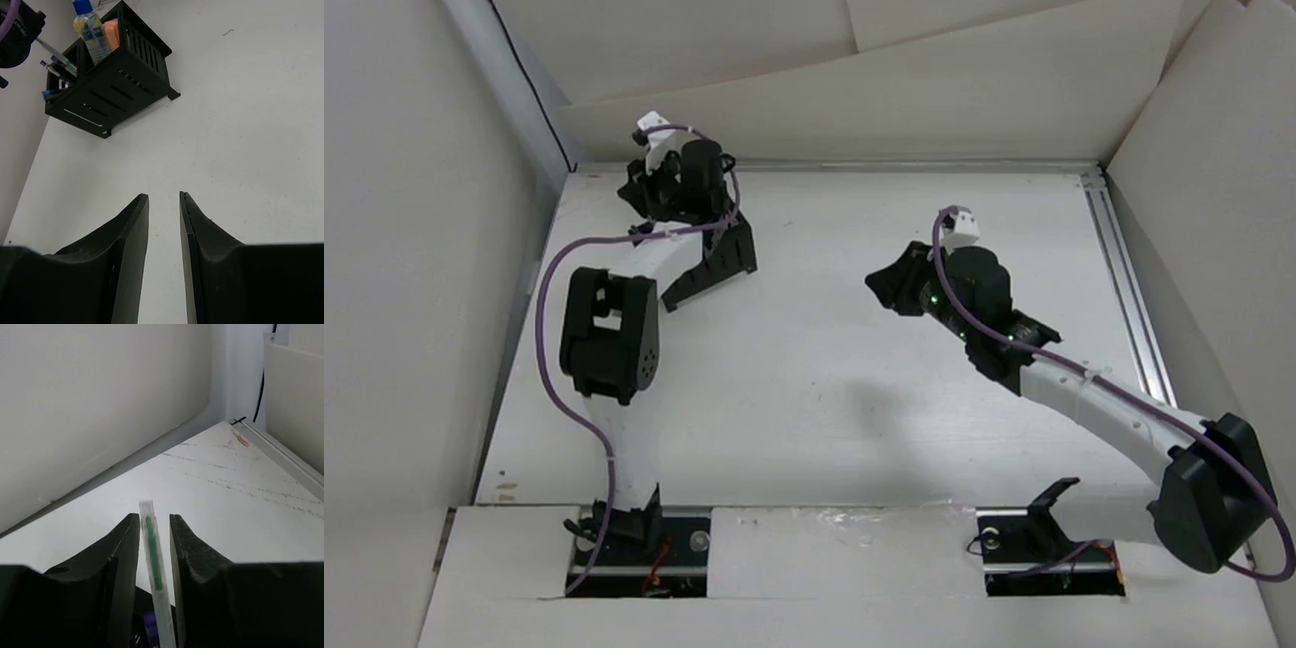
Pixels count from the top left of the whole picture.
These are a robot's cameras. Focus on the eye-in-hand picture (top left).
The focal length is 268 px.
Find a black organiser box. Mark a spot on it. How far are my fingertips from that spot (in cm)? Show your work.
Where the fingertips would meet: at (163, 198), depth ≈ 14.9 cm
Black organiser box: at (108, 81), depth ≈ 39.3 cm
Ahead = object depth − fingertip depth = 39.3 − 14.9 = 24.4 cm
Right of the fingertips ≈ -9.1 cm
Down from the fingertips ≈ -14.1 cm
Total distance = √(ahead² + right² + down²) = √(24.4² + (-9.1)² + (-14.1)²) = 29.6 cm
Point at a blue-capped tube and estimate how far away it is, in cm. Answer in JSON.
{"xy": [87, 27], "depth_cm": 36.7}
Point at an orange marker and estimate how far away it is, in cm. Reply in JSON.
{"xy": [111, 30], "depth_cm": 37.4}
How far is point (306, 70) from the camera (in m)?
0.34
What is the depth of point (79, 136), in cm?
59.2
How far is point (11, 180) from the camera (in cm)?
70.3
